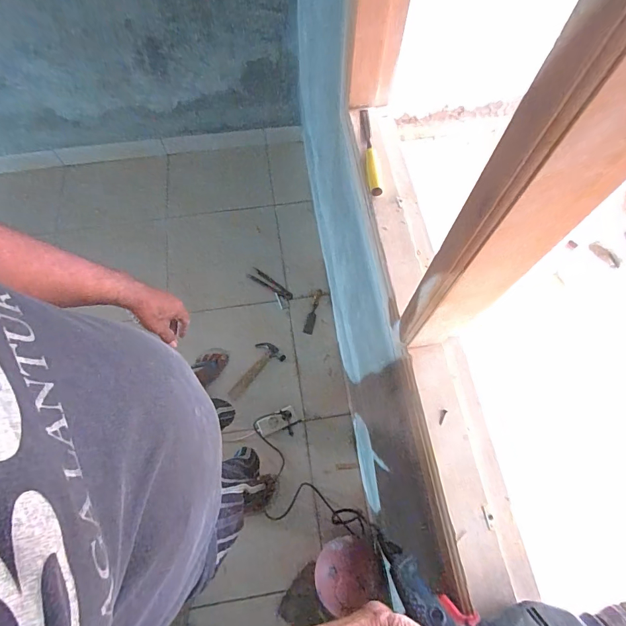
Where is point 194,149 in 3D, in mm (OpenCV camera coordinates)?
(-607, -833, 1916)

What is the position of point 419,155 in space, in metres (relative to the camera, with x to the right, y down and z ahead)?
(0.621, -0.918, 2.192)

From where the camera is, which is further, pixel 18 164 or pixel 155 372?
pixel 18 164

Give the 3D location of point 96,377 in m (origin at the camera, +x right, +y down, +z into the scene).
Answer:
(-0.164, 0.049, 0.285)

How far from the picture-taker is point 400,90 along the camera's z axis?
182.5cm

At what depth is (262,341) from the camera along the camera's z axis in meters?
1.502

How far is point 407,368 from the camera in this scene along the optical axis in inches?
24.02

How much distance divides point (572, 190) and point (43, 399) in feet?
1.271

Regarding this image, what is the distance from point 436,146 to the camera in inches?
84.92

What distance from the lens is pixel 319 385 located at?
1423 millimetres

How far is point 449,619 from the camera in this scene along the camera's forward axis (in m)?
0.459

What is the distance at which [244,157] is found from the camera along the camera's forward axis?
191.7 cm

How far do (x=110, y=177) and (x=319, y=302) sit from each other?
1.294 metres

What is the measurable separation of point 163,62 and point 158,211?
0.645 meters

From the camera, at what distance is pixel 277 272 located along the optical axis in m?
1.648

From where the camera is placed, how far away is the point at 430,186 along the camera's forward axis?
2.385m

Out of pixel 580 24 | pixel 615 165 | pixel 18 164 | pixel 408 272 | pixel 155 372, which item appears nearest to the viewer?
pixel 580 24

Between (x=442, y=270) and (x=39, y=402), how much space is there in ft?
1.234

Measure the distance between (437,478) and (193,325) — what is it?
1.211 m

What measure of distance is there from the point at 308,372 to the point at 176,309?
85.5 cm

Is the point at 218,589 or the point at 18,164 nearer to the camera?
the point at 218,589

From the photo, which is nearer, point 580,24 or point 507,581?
point 580,24

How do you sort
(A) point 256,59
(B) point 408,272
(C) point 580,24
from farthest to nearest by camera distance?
(A) point 256,59, (B) point 408,272, (C) point 580,24
